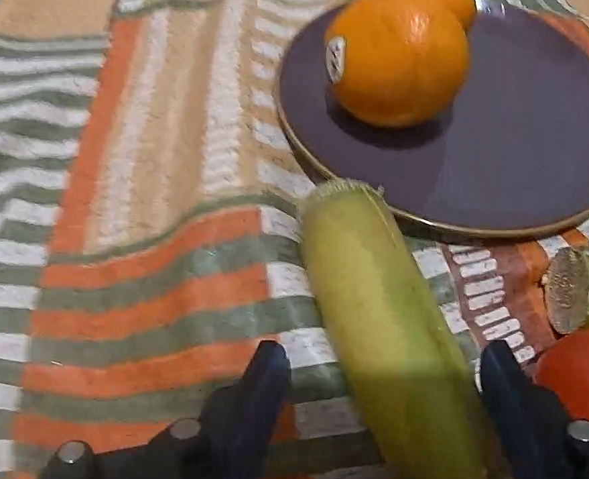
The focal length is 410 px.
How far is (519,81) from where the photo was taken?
0.199 meters

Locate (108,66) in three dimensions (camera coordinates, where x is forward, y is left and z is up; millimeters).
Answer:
(247, 134, 116)

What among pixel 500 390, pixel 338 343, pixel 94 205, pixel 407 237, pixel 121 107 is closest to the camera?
pixel 500 390

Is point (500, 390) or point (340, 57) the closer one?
point (500, 390)

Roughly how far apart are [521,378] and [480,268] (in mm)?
71

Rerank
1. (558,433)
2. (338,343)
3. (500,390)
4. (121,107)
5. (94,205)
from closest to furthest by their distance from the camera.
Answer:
(558,433) < (500,390) < (338,343) < (94,205) < (121,107)

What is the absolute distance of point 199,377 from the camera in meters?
0.138

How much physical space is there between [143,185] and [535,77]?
226mm

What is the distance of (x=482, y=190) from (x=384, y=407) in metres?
0.107

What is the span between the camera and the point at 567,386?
101 millimetres

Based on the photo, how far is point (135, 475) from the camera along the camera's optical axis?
0.229ft

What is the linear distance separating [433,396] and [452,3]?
195mm

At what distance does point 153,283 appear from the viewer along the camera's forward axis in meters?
0.164

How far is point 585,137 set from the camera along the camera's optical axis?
0.172 meters

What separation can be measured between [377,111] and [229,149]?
0.067 meters

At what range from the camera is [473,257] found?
0.150 meters

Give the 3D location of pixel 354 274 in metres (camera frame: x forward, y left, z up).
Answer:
(0.125, -0.018, -0.011)

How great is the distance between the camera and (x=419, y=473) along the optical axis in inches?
3.67

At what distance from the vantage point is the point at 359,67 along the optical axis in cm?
16.2

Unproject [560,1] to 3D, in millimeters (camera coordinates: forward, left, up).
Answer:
(295, -249, 244)

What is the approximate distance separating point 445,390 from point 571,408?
45mm

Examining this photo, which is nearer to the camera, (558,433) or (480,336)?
(558,433)

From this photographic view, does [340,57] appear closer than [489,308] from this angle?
No
